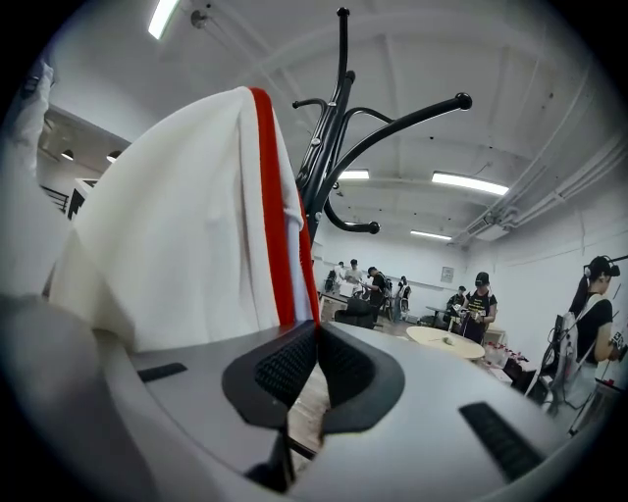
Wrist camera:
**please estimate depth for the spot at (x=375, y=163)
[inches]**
109.3 in

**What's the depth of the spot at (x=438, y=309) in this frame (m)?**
3.808 m

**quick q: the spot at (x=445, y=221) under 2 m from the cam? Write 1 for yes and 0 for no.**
0

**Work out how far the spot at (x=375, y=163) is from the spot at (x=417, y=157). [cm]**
86.3 cm

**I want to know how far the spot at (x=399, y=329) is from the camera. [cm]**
344.2 cm

